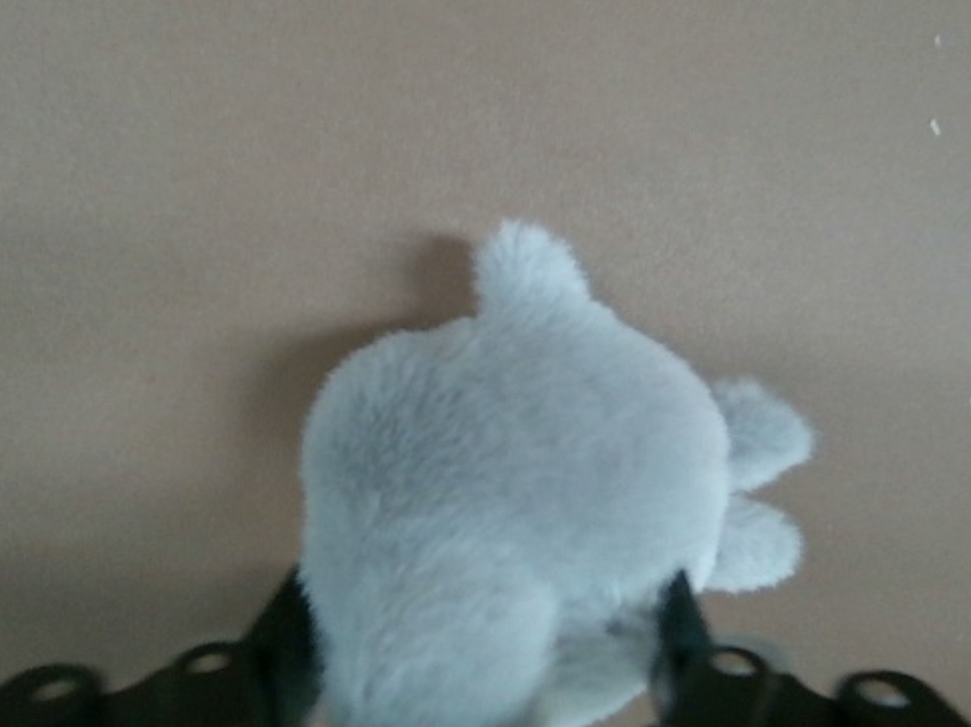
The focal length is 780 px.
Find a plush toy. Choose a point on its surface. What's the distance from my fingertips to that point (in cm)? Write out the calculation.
Where the fingertips would meet: at (491, 616), depth: about 16.4 cm
Plush toy: at (516, 456), depth: about 13.1 cm
Ahead = object depth - fingertip depth = 13.1 - 16.4 = -3.3 cm
Right of the fingertips: about 0.6 cm
Down from the fingertips: about -4.0 cm
Distance = sqrt(ahead^2 + right^2 + down^2) = sqrt((-3.3)^2 + 0.6^2 + (-4.0)^2) = 5.2 cm
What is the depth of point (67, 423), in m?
0.154
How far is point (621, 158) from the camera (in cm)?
19.0
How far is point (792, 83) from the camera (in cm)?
20.5
